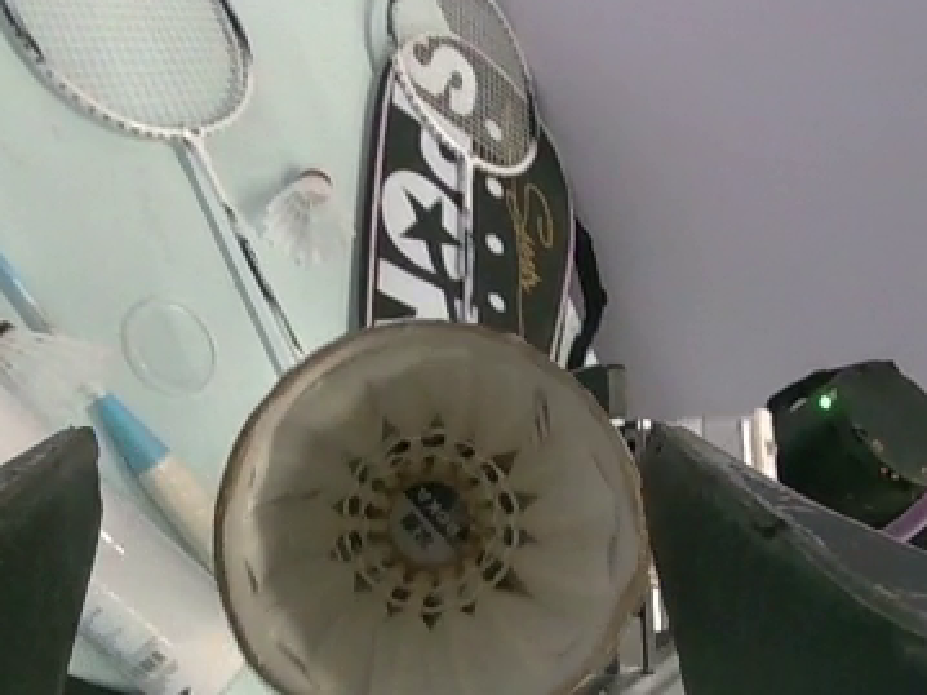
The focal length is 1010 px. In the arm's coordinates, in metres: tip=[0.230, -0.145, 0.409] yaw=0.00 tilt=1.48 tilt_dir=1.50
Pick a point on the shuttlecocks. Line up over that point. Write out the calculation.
Shuttlecocks: pixel (432, 510)
Spot straight below the gripper: (321, 477)
Offset right in the image: about 0.018 m
Offset up in the image: about -0.002 m
Image right, in the arm's axes = (cos(yaw), sin(yaw)) = (cos(0.00), sin(0.00)) = (1.000, 0.000)
Image up, in the arm's axes = (-sin(yaw), cos(yaw)) = (0.000, 1.000)
Move = offset right * image right + offset up * image up = 0.018 * (1.000, 0.000) + (-0.002) * (0.000, 1.000) = (0.018, -0.002) m
New position = tip + move = (0.230, -0.145) + (0.018, -0.002) = (0.248, -0.147) m
Distance to move = sqrt(0.018^2 + (-0.002)^2) = 0.018 m
Lined up before the move (within 0.02 m)? 0.018 < 0.02, so yes
